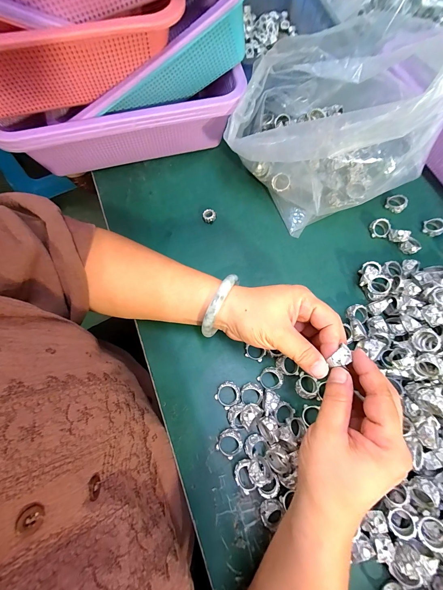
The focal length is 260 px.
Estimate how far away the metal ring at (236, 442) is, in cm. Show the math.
Opposite edges: (239, 432), (221, 453)
Physical span: about 2.8 cm
Span in the image = sqrt((239 - 221)^2 + (453 - 432)^2) = 28 px
Distance = focal length * physical span / span in the image = 260 * 2.8 / 28 = 26.0 cm
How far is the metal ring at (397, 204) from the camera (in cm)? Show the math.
Opposite edges: (384, 204), (408, 204)
Physical span: about 3.3 cm
Span in the image = 408 - 384 = 24 px
Distance = focal length * physical span / span in the image = 260 * 3.3 / 24 = 35.8 cm
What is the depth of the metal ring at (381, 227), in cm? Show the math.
Opposite edges: (368, 228), (391, 228)
Physical span: about 3.0 cm
Span in the image = 391 - 368 = 23 px
Distance = focal length * physical span / span in the image = 260 * 3.0 / 23 = 33.9 cm
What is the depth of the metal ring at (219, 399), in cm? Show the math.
Opposite edges: (219, 385), (238, 403)
Physical span: about 2.7 cm
Span in the image = sqrt((238 - 219)^2 + (403 - 385)^2) = 26 px
Distance = focal length * physical span / span in the image = 260 * 2.7 / 26 = 27.0 cm
